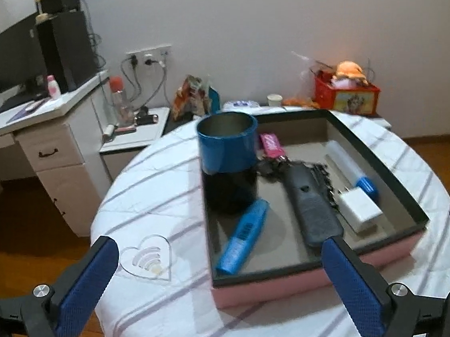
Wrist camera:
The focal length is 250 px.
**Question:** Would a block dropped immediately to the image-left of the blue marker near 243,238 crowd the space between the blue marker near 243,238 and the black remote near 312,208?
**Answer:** no

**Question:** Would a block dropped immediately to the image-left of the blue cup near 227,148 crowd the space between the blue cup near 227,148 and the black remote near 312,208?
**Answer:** no

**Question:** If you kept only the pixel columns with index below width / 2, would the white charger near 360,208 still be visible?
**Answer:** no

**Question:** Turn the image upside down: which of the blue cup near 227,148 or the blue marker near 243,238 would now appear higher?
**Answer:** the blue marker

